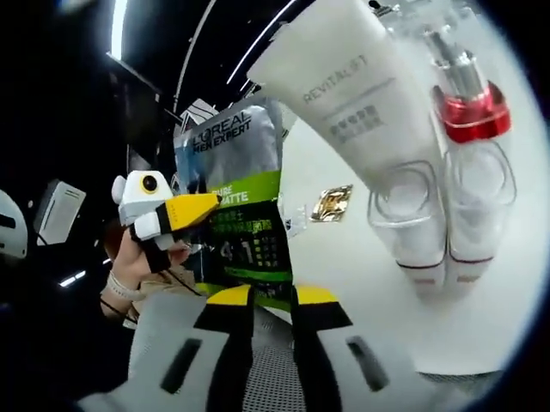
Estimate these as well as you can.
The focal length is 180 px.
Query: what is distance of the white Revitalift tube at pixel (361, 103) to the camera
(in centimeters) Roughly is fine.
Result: The depth is 5 cm.
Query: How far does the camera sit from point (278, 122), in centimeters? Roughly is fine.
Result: Depth: 11 cm.
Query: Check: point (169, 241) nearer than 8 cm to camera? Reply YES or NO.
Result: NO
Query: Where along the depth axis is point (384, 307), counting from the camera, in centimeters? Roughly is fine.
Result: It's about 12 cm away.
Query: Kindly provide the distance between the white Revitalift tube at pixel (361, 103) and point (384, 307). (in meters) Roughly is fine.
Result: About 0.16 m.
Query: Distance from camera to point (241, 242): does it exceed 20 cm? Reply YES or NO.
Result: NO
